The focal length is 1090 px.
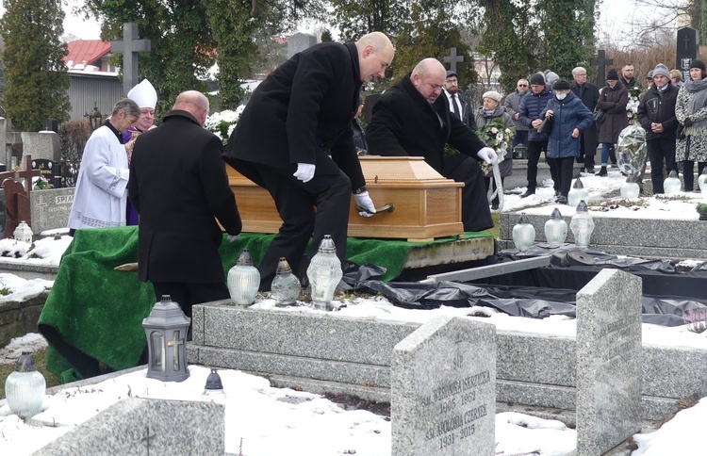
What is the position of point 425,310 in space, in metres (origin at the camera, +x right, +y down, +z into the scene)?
(0.38, 0.43, 5.68)

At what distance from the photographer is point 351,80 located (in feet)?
20.2

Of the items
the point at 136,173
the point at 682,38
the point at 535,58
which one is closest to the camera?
the point at 136,173

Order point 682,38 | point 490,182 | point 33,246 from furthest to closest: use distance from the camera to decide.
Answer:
point 682,38
point 490,182
point 33,246

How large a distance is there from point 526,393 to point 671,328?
842mm

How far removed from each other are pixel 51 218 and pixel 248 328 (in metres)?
7.17

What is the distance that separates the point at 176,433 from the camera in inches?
99.7

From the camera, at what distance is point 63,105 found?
29.7 m

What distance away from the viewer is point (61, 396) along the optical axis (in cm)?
504

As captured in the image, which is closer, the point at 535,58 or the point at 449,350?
the point at 449,350

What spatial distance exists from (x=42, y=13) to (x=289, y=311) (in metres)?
25.0

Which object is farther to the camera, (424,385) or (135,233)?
(135,233)

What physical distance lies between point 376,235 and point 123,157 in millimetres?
2223

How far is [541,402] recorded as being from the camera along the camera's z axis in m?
4.83

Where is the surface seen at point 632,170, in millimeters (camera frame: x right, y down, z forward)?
(3376, -703, 13242)

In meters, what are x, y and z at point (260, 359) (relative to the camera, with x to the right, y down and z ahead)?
(-0.47, 0.66, 5.52)

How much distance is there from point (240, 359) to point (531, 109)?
9925mm

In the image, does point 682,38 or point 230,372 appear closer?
point 230,372

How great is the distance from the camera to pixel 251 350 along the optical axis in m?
5.59

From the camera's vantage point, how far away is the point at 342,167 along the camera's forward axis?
6.58m

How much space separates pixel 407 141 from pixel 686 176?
6382 millimetres

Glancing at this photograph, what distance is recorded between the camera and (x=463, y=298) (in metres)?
5.95

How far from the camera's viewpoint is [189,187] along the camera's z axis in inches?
240
